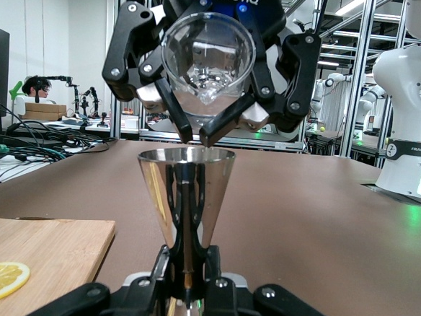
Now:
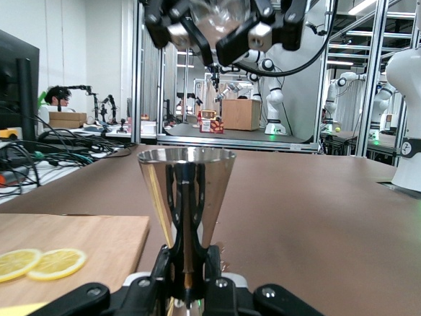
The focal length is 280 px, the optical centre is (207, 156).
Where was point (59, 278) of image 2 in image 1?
out of view
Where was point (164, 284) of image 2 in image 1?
on the gripper
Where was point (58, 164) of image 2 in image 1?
[26, 158]
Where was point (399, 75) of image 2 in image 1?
[386, 74]
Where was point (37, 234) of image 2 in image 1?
out of view
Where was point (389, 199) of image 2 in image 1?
[373, 202]
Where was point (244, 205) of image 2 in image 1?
[224, 207]
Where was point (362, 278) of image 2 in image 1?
[347, 295]
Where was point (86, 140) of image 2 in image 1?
[61, 133]
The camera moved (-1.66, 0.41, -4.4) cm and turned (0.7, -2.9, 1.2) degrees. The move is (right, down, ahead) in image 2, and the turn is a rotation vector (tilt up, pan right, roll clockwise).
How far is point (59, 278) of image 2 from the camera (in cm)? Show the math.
Same point in image 1: out of view, so can't triangulate
Depth by eye ≈ 28.0 cm
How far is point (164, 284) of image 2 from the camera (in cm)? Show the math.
Same point in image 1: it moves with the camera, so can't triangulate
Depth by eye ≈ 12.9 cm
